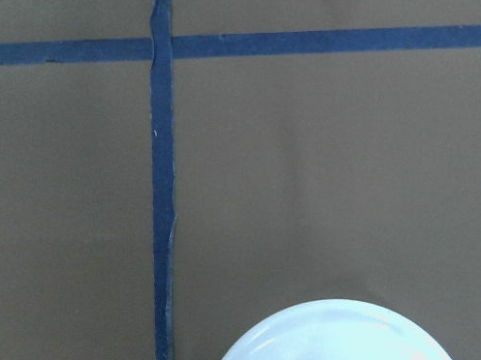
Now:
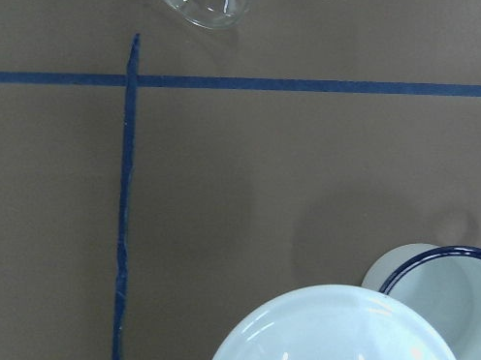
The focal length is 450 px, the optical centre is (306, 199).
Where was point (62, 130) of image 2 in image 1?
[83, 179]
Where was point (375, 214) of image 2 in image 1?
out of view
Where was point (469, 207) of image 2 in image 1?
out of view
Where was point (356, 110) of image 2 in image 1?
out of view
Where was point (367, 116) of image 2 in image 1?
out of view
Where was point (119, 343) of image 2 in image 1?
out of view
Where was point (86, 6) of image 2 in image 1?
out of view
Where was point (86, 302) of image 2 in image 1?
out of view
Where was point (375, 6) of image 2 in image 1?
out of view
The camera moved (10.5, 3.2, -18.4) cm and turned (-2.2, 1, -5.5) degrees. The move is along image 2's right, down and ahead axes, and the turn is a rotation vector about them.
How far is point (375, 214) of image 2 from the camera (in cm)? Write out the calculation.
In image 1: out of view, so can't triangulate
Depth by eye ≈ 37.3 cm
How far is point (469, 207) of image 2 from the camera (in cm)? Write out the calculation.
In image 1: out of view, so can't triangulate
Depth by eye ≈ 37.3 cm
